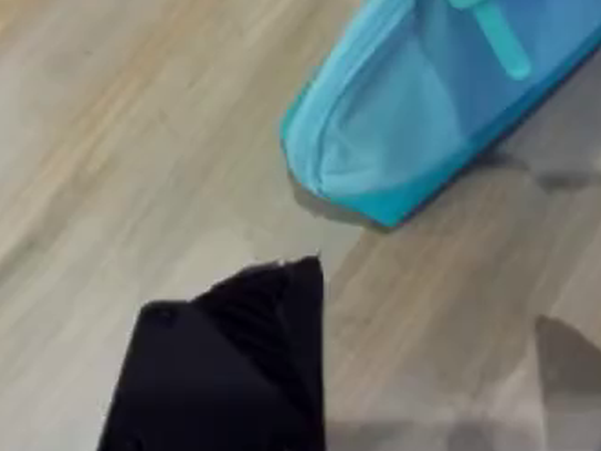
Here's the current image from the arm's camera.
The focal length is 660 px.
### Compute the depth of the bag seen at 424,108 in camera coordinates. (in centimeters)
About 28.3 centimeters.

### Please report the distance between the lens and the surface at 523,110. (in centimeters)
About 32.6 centimeters.

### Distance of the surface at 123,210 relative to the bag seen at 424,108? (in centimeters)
About 15.5 centimeters.

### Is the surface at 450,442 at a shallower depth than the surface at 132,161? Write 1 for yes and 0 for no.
1

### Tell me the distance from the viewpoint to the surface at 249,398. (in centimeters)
About 15.5 centimeters.

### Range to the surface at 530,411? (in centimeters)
About 28.7 centimeters.

